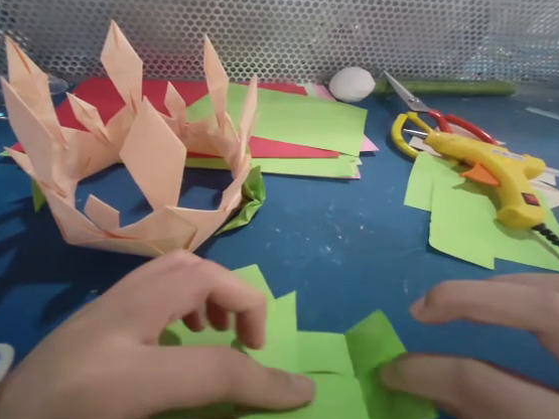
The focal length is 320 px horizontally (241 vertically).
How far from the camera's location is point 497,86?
477 millimetres

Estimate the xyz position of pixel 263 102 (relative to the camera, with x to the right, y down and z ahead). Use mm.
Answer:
(-20, -183, 387)

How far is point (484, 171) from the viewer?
0.966 ft

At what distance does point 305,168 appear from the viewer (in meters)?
0.288

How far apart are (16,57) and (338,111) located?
0.332 metres

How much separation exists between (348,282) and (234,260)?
0.239 feet

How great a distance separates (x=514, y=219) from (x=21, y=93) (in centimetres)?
35.2

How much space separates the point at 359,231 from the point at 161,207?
5.90 inches

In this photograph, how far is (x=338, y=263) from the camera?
0.759 ft

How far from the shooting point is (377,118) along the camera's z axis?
1.244ft

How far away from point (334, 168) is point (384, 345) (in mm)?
179

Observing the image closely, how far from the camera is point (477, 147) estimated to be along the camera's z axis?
0.302 m

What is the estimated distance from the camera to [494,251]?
9.88 inches

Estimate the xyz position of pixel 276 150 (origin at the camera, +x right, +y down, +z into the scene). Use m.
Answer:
(-0.003, -0.076, 0.303)

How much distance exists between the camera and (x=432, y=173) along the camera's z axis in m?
0.307

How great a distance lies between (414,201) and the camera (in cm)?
28.1

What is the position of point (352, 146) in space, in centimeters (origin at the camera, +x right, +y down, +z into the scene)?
(7.5, -8.6, 32.0)
